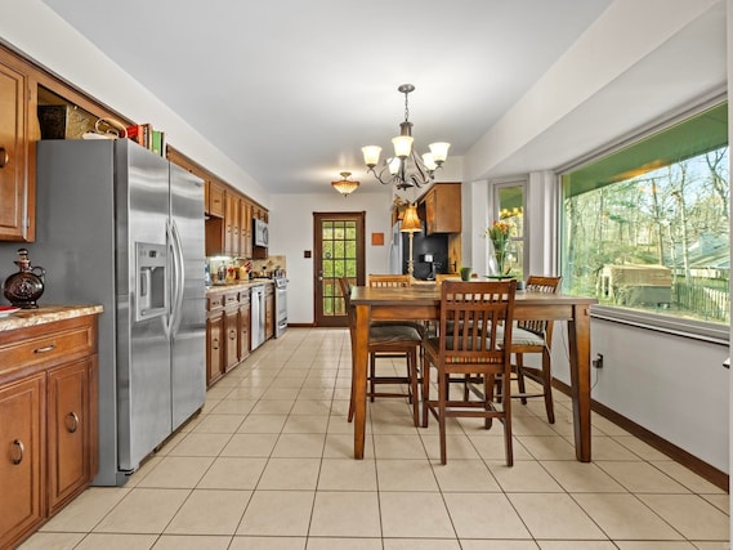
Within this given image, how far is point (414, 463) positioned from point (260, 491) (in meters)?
0.84

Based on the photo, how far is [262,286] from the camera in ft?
18.8

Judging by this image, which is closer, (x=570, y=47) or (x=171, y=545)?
(x=171, y=545)

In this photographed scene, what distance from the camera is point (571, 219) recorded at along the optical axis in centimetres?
404

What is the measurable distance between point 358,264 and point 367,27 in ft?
17.4

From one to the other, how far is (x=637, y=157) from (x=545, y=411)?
6.49 ft

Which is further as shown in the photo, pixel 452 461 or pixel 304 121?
pixel 304 121

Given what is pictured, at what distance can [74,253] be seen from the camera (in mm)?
2042

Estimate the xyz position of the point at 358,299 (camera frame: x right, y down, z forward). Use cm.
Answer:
(-5, 14, 242)

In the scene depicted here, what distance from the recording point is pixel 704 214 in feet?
8.21

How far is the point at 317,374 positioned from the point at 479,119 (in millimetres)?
2921

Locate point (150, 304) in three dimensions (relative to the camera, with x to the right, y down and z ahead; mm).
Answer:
(-1196, 163, 2288)

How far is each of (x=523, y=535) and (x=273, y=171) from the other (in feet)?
17.0

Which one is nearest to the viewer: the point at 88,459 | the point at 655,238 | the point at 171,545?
the point at 171,545

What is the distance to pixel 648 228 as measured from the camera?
9.69 ft

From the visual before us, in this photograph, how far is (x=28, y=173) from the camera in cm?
200

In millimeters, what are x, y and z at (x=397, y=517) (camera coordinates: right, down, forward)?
(131, 1051, 1840)

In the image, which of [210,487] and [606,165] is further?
[606,165]

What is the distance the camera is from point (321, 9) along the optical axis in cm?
222

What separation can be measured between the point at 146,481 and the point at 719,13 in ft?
10.8

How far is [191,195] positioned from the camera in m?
2.85

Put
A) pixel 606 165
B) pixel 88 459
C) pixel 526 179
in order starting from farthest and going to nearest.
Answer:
pixel 526 179 > pixel 606 165 > pixel 88 459

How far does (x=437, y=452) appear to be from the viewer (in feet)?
8.17
